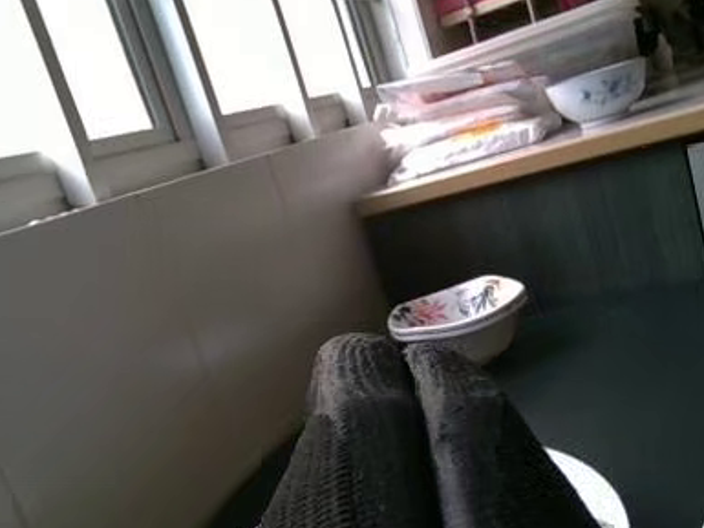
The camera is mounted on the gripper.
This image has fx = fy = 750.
In this image, the depth of the spot at x=405, y=499 is roughly 2.5 in.
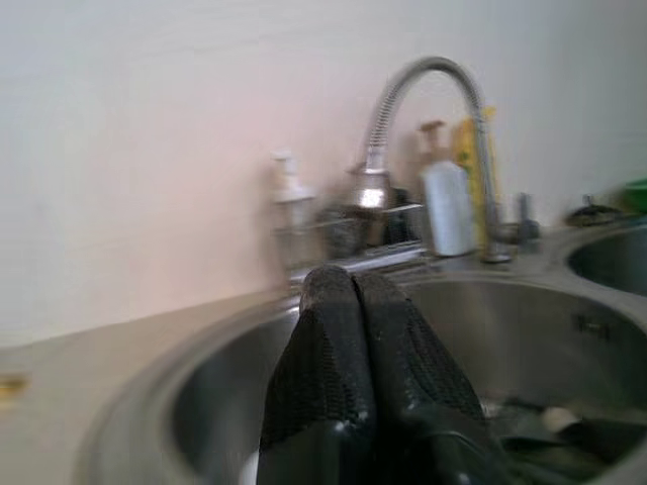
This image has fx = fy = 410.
In this image, the depth of the spot at x=151, y=460 is roughly 9.9 in.
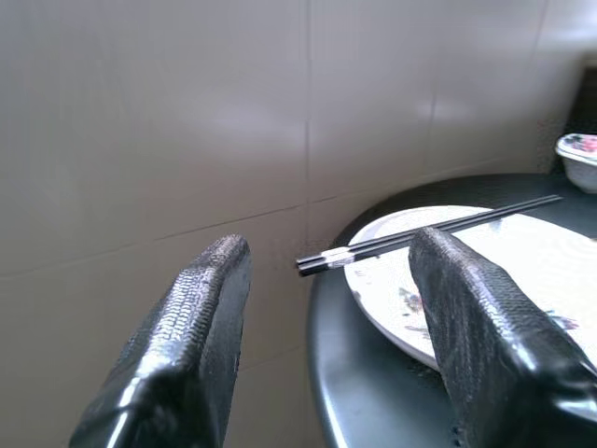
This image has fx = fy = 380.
In this image, the depth of the spot at x=177, y=281 is roughly 2.9 in.
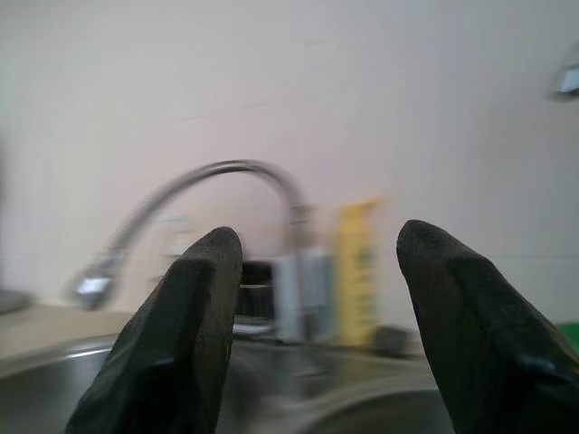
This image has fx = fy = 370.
In this image, the depth of the spot at x=443, y=371 is roughly 2.9 in.
